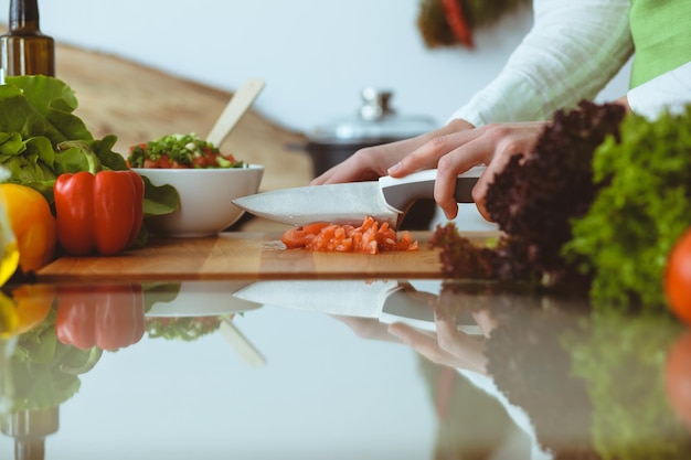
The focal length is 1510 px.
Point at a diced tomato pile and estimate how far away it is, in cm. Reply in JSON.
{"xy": [349, 237], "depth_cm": 147.3}
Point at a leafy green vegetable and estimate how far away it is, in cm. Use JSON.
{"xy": [550, 192], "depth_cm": 114.6}
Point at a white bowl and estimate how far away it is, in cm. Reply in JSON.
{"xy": [202, 199], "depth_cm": 167.1}
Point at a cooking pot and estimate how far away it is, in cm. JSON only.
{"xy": [370, 135], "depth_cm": 249.9}
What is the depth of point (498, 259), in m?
1.211
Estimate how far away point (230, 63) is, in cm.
296.3
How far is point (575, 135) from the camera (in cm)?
114.6
